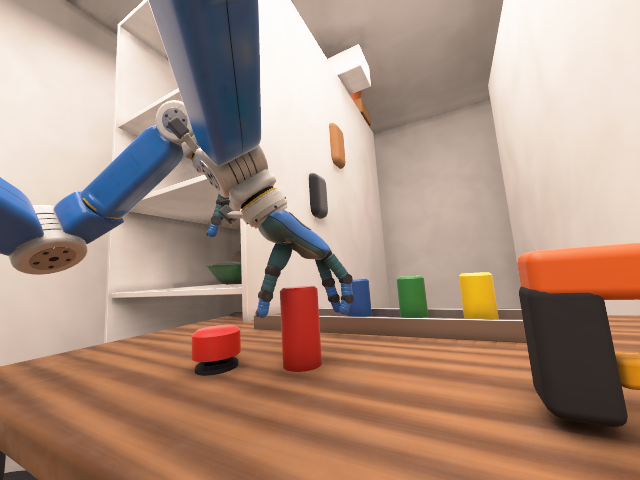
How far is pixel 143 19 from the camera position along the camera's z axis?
1308mm

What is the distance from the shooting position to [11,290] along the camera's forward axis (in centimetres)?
120.9

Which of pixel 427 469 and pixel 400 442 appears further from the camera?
pixel 400 442

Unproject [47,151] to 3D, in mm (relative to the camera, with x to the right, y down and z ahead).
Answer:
(-1449, -471, 1376)

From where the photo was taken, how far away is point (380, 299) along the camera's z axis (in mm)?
2095

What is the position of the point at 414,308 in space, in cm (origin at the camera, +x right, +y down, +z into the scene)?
(18.9, 13.7, 51.8)

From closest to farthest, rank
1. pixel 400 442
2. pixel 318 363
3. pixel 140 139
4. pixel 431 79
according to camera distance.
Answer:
pixel 400 442, pixel 318 363, pixel 140 139, pixel 431 79

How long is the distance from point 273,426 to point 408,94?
2958 mm

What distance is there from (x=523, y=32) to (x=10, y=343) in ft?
8.729

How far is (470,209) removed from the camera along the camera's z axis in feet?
8.779

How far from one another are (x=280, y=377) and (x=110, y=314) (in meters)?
1.219

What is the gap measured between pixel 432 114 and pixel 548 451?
10.926 ft

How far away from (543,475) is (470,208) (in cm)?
293.4

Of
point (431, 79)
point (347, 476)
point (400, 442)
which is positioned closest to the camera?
point (347, 476)

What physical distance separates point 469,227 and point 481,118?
3.773 feet

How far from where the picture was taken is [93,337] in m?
1.456

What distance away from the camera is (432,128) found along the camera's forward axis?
291.9 cm

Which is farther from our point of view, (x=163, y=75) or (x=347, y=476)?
(x=163, y=75)

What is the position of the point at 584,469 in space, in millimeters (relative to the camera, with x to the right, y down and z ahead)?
(160, 139, 157)

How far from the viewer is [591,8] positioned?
63.9 centimetres

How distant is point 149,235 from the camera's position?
134.3cm

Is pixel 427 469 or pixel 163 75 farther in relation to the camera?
pixel 163 75

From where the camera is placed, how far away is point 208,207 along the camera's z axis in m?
1.286
